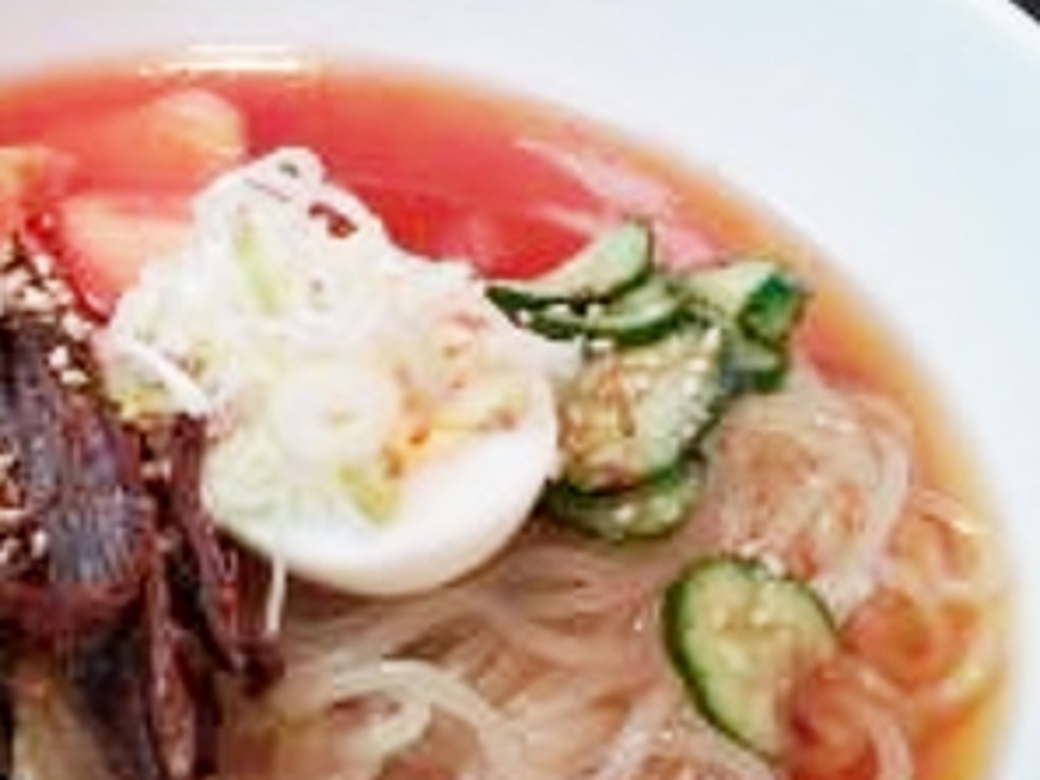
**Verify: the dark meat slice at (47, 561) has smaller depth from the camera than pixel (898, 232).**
Yes.

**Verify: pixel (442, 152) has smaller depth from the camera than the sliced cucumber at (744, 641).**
No.

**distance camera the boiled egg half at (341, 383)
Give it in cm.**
41.7 centimetres.

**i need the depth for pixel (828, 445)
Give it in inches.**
17.6 inches.

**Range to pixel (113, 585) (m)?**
0.391 metres.

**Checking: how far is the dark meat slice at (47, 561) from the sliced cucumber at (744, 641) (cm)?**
7.5 centimetres.

